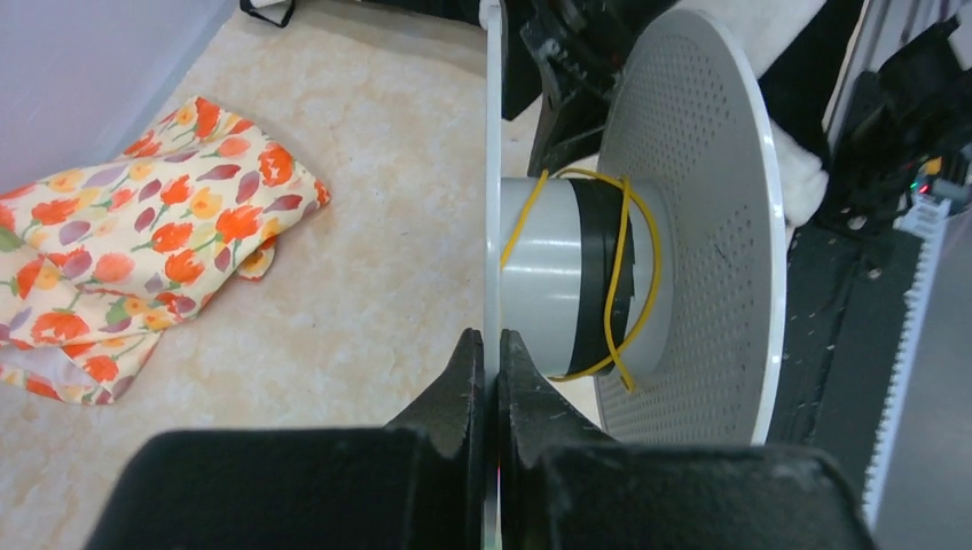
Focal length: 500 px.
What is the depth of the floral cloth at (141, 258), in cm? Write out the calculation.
Physical size ≈ 17.6 cm
Endpoints: (68, 171), (191, 317)
Size in pixels = √((191 - 68)² + (317 - 171)²) = 191 px
Depth = focal length × physical size / size in pixels = 500 × 17.6 / 191 = 46.1 cm
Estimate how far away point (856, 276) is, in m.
0.47
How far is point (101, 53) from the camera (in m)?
0.53
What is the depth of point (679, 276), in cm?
15.6
